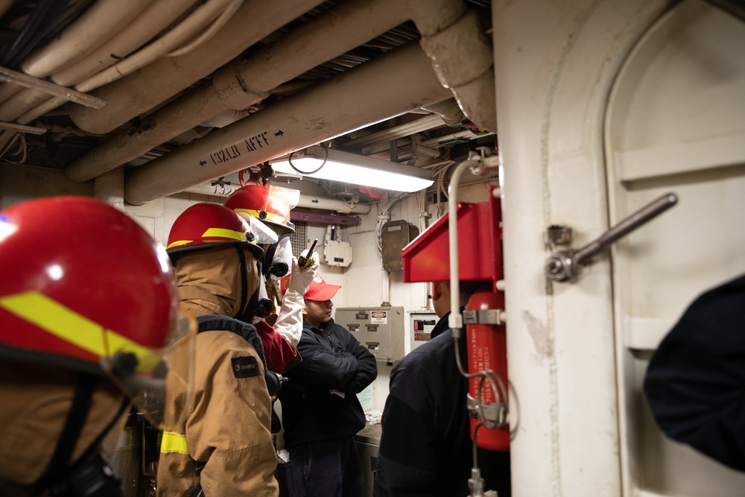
<question>What's your best estimate of how long the red firefighter helmet near [211, 230] is?</question>
<answer>0.35 meters.</answer>
<question>What is the longest measurement of the electrical junction box near [375, 329]?</question>
<answer>0.49 meters.</answer>
<question>Which of these is closer to the viewer: the red firefighter helmet near [211, 230] or the electrical junction box near [375, 329]?</question>
<answer>The red firefighter helmet.</answer>
